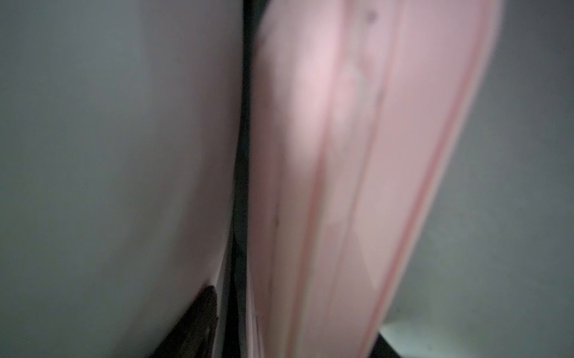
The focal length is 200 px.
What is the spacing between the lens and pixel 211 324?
71 mm

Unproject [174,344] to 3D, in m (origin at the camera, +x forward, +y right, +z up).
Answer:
(0.057, -0.030, -0.044)

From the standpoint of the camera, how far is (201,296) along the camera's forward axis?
80mm

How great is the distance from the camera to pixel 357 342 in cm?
8.0

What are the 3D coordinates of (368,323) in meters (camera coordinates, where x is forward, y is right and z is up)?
(0.069, 0.031, -0.046)

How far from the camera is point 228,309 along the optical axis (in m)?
0.10

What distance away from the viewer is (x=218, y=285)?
9.1cm

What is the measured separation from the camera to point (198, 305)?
0.243 ft

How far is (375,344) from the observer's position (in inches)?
2.43

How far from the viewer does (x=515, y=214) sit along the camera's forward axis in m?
0.06

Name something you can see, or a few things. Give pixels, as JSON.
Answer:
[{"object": "pencil case", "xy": [342, 155]}]
